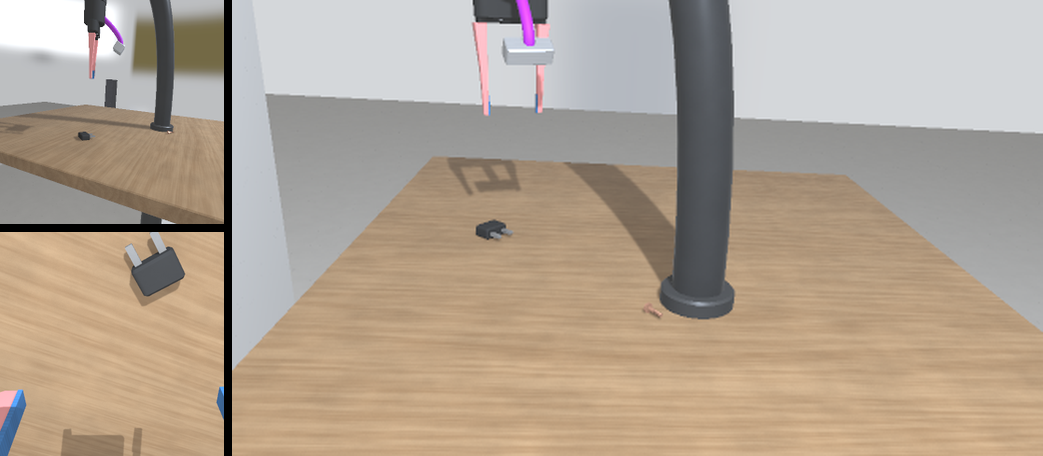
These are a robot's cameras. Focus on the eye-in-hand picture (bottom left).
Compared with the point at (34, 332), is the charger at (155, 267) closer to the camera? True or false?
true
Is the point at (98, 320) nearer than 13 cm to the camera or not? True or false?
false
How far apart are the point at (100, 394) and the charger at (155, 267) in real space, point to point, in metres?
around 0.155 m
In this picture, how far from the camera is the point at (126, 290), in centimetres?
around 27.2 cm
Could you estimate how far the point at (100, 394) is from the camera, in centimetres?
around 33.5 cm
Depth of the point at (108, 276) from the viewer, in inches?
around 10.5 in
